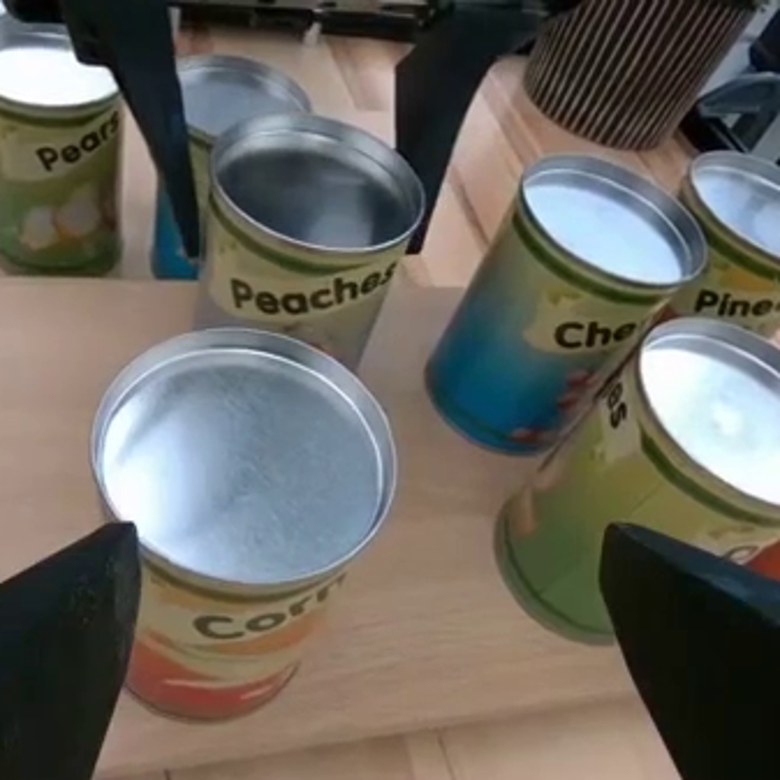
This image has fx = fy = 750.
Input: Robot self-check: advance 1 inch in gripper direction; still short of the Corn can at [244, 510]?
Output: Yes.
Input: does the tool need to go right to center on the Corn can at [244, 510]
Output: No.
